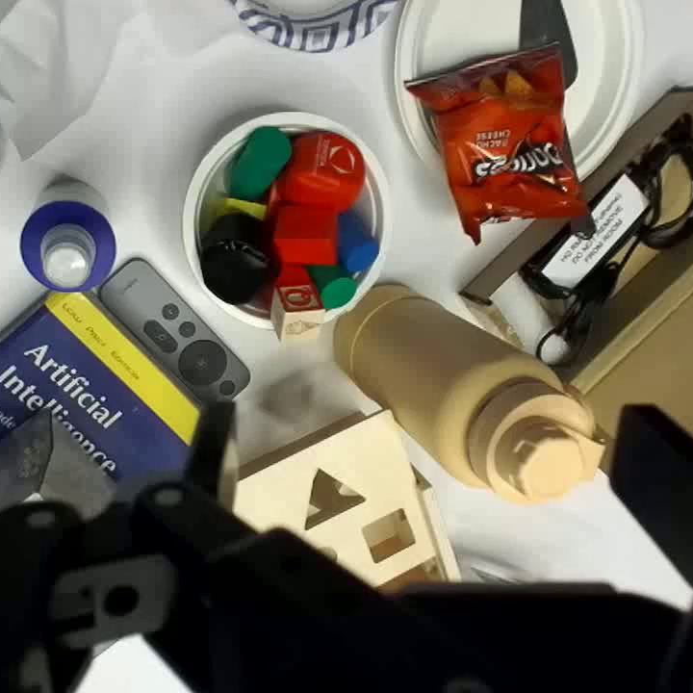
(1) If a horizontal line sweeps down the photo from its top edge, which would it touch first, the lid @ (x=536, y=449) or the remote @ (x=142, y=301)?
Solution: the remote
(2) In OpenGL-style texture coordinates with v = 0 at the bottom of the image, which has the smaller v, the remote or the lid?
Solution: the lid
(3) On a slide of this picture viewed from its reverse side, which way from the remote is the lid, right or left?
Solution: left
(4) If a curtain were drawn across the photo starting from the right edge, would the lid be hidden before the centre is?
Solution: yes
